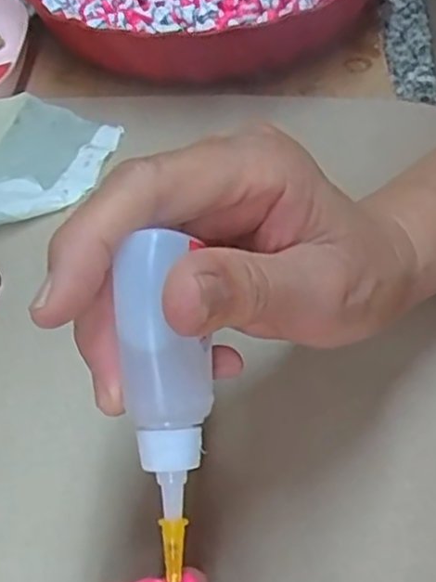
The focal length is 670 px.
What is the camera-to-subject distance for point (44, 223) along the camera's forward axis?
354mm

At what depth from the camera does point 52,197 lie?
0.359 m

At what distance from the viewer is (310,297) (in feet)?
0.604

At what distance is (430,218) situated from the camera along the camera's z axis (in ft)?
0.846

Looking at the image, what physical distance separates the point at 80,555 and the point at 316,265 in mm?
144

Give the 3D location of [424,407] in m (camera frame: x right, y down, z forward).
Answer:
(0.085, 0.048, 0.278)

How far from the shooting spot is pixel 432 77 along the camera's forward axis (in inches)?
16.87

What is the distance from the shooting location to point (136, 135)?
0.399 m

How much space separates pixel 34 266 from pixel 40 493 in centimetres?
12.4

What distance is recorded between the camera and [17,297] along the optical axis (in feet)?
1.066

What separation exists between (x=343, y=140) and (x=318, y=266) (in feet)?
0.754

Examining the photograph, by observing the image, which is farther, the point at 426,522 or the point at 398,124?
the point at 398,124

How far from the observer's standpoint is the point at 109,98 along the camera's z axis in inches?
16.61

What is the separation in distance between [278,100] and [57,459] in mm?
253

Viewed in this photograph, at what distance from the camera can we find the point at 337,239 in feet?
0.648

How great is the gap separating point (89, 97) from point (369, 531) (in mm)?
310

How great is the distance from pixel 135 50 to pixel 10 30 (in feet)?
0.477

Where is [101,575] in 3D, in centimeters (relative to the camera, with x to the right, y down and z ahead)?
(-4.3, 10.5, 23.9)

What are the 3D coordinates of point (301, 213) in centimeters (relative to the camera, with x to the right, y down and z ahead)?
(2.3, -2.2, 19.1)
